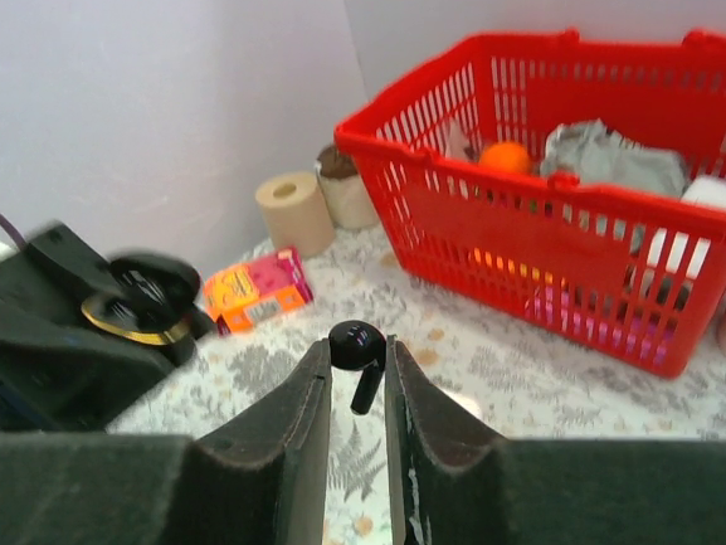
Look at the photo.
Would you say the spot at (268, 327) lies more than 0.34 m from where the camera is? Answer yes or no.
yes

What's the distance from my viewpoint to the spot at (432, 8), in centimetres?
approx. 78.0 cm

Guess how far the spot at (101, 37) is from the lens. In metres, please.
approx. 0.671 m

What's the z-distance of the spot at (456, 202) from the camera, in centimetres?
approx. 53.7 cm

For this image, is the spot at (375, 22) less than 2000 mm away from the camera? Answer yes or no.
yes

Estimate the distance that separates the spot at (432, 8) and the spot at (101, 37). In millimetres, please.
approx. 483 mm

